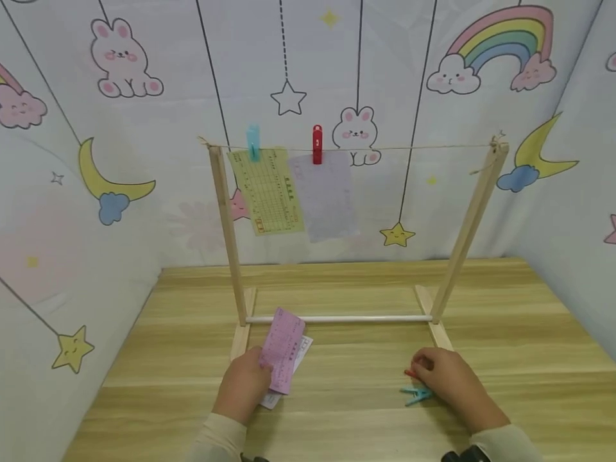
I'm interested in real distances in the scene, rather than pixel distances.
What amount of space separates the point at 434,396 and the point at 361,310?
8.97 inches

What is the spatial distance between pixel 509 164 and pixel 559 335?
41.0 centimetres

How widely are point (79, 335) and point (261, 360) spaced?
1.083 ft

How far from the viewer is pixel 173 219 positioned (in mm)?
804

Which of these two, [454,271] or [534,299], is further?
[534,299]

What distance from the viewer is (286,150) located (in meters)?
0.43

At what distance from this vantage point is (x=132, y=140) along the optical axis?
2.171 feet

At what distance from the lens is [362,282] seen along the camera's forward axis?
32.00 inches

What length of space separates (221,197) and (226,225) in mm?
58

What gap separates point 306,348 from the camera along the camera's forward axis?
656 millimetres

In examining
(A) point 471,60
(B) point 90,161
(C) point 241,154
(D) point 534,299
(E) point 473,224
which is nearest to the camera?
(C) point 241,154

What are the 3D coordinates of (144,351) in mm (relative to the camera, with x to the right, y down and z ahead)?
(-352, 286, 675)

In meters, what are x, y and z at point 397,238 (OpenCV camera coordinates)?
(0.233, 0.021, 0.821)

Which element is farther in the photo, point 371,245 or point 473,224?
point 371,245

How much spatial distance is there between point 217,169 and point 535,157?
2.230ft

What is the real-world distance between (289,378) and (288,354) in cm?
4.9

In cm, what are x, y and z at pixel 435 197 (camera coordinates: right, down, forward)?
(30.2, -8.9, 74.8)

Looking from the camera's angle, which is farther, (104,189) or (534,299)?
(534,299)

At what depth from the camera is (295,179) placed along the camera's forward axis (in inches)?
18.01

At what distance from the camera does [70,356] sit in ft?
1.78

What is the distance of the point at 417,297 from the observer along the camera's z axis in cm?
75.3

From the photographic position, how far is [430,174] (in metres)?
0.72

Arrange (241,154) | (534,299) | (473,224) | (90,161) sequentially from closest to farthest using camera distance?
(241,154)
(473,224)
(90,161)
(534,299)
